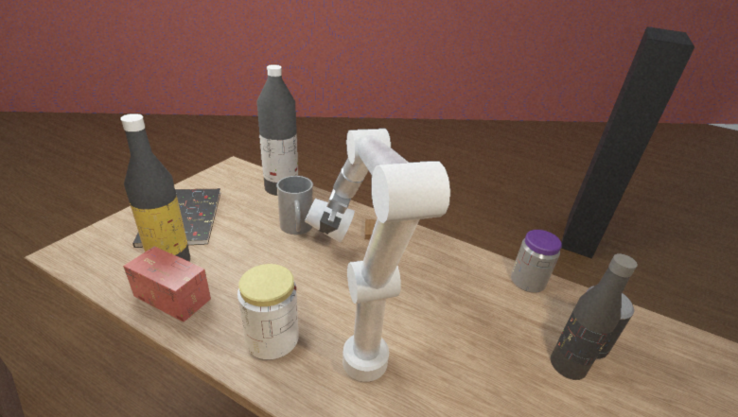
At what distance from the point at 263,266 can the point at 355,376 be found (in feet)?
0.728

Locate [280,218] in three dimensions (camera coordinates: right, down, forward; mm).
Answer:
(-198, 24, 929)

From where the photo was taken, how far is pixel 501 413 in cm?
60.6

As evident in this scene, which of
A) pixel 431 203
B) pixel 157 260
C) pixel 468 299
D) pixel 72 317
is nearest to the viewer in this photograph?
pixel 431 203

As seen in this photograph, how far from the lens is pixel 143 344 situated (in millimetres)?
1503

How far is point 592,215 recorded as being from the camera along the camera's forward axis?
1987mm

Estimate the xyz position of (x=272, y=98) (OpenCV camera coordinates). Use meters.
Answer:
(-0.215, -0.246, 0.933)

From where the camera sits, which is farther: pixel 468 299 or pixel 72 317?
pixel 72 317

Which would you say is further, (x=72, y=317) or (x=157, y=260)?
(x=72, y=317)

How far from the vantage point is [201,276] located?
0.714 m

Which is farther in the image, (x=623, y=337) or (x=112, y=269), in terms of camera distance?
(x=112, y=269)

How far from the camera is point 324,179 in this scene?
8.486 feet

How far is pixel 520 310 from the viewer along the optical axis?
783 millimetres

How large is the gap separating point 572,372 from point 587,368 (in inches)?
0.88

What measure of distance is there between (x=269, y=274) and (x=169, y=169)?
7.298ft

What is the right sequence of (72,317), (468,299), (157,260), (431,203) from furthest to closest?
(72,317), (468,299), (157,260), (431,203)

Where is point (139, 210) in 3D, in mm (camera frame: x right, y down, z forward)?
(-397, 3, 724)

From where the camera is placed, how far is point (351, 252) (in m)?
0.894

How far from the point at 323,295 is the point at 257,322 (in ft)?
0.632

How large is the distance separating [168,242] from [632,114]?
1.814 meters

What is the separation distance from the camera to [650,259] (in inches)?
83.53

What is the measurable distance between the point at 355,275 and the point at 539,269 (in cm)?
43.1

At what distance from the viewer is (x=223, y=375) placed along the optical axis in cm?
63.1
